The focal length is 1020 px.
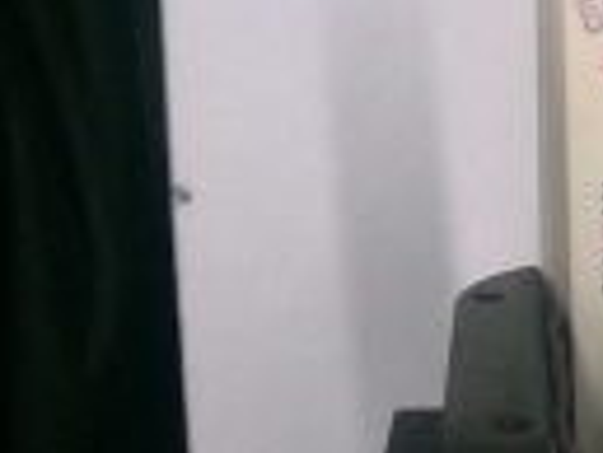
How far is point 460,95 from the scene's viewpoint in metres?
0.170

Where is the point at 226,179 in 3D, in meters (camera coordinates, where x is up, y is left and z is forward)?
(0.007, 0.011, 0.174)

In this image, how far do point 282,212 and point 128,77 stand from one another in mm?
77

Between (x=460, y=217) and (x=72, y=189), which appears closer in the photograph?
(x=460, y=217)

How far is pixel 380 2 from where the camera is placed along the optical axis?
17.7 cm

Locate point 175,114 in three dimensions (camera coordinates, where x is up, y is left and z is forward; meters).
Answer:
(0.018, 0.020, 0.179)

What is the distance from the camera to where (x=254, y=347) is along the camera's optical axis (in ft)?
0.546

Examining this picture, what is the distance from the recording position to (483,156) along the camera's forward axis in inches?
6.55

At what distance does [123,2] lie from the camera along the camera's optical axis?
0.242m

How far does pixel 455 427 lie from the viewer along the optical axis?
0.076m

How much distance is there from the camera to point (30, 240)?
0.659 feet

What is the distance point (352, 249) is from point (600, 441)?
80 mm

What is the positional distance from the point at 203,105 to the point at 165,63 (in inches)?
0.41

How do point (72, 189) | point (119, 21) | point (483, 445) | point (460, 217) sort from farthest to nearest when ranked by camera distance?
point (119, 21), point (72, 189), point (460, 217), point (483, 445)

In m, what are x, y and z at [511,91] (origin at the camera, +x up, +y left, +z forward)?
(0.023, -0.035, 0.168)

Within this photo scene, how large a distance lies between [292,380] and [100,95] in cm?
9.2

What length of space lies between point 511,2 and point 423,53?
0.058 feet

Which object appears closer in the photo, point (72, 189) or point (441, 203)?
point (441, 203)

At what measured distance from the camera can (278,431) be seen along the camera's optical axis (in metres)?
0.162

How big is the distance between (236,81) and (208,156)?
14 mm

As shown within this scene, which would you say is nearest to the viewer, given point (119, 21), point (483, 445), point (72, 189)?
point (483, 445)

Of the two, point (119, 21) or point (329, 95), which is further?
point (119, 21)

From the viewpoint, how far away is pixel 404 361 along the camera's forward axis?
16.1 centimetres
